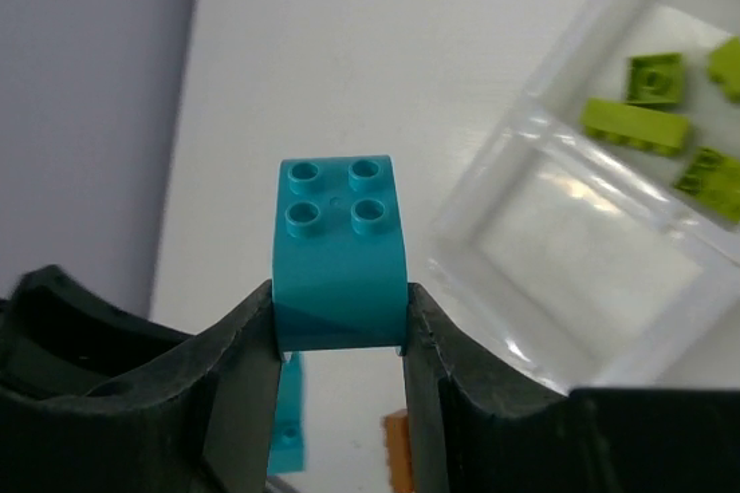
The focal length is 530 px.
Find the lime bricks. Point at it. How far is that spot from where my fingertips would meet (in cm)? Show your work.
Where the fingertips would meet: pixel (343, 294), depth ≈ 14.9 cm
Lime bricks: pixel (654, 125), depth ≈ 32.5 cm
Ahead = object depth - fingertip depth = 32.5 - 14.9 = 17.6 cm
Right of the fingertips ≈ 18.7 cm
Down from the fingertips ≈ -8.3 cm
Distance = sqrt(ahead^2 + right^2 + down^2) = sqrt(17.6^2 + 18.7^2 + (-8.3)^2) = 27.0 cm
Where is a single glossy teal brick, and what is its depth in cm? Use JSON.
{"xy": [337, 232], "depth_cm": 13.4}
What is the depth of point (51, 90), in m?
0.634
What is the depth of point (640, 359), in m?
0.283
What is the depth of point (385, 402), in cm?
48.5
